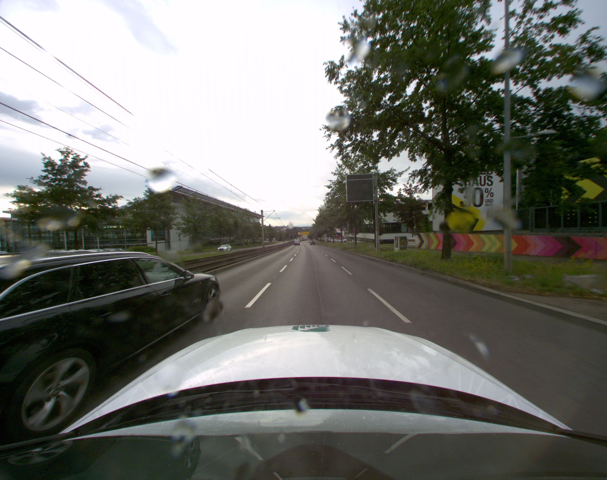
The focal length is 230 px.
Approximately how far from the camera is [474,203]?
19.9 meters

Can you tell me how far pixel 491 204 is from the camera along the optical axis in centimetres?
1994

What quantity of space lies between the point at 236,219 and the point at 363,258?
5572 centimetres

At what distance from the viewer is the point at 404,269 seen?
38.1 feet

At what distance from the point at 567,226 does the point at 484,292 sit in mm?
16006

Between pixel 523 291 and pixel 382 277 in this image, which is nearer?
pixel 523 291

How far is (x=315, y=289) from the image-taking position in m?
7.09

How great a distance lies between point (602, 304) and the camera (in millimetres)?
4693

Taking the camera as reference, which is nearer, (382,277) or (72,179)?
(382,277)

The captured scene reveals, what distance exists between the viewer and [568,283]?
568 centimetres

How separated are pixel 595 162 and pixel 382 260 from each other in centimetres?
1026

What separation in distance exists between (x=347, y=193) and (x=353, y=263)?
26.5 feet

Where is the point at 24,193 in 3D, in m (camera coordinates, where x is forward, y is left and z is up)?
(20.62, 25.75, 4.01)

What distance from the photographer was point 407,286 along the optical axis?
7358mm

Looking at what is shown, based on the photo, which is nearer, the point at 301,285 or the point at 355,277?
the point at 301,285

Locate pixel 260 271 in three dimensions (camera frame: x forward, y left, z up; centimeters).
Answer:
(1115, 232, -160)

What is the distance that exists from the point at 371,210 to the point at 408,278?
14919 mm

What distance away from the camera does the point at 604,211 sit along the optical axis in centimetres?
1376

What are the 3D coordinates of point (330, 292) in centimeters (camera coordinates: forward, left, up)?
(656, -67, -155)

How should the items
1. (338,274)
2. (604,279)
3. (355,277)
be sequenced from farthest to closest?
(338,274) > (355,277) > (604,279)

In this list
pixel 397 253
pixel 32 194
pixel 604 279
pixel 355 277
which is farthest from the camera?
pixel 32 194

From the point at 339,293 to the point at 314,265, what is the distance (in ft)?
23.4

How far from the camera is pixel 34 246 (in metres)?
57.9
